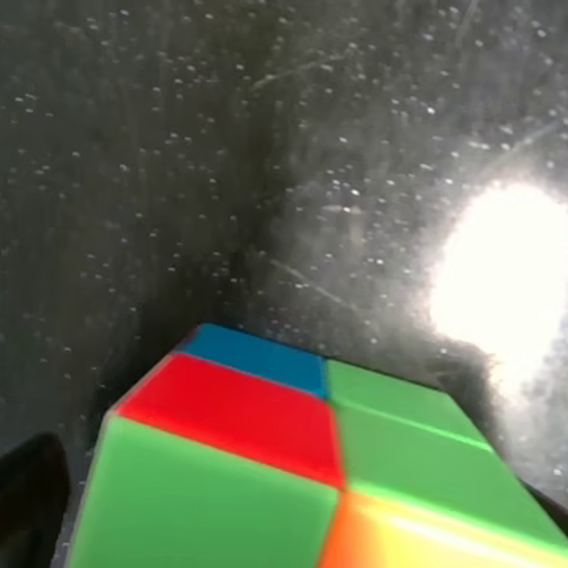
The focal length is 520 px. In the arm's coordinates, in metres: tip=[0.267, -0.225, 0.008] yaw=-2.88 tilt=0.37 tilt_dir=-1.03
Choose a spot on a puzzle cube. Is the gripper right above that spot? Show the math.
Puzzle cube: at (294, 474)
Where the gripper would land: (262, 433)
Gap right in the picture ~ 0.008 m
Gap up in the picture ~ 0.015 m (measured parallel to the ground, though from here the point appears below the landing spot)
Picture right, in the arm's axes = (cos(yaw), sin(yaw)) = (cos(-2.88), sin(-2.88)) = (-0.966, -0.259)
Picture up, in the arm's axes = (-sin(yaw), cos(yaw)) = (0.259, -0.966)
Move = gap right * picture right + gap up * picture up = 0.008 * (-0.966, -0.259) + 0.015 * (0.259, -0.966) = (-0.004, -0.017) m
Target = tip + move = (0.267, -0.225) + (-0.004, -0.017) = (0.263, -0.242) m
Distance to move = sqrt((-0.004)**2 + (-0.017)**2) = 0.017 m
Lined up (within 0.02 m)? 0.017 < 0.02, so yes
